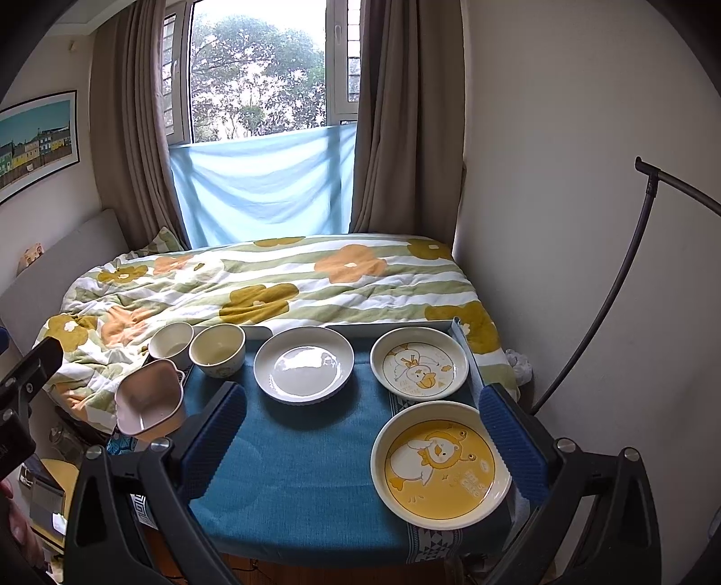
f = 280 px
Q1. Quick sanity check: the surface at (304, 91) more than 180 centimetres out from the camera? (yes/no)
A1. no

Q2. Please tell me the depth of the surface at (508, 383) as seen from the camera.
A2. around 64.8 centimetres

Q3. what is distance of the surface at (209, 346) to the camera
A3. around 48.3 centimetres

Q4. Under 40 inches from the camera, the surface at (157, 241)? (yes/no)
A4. no

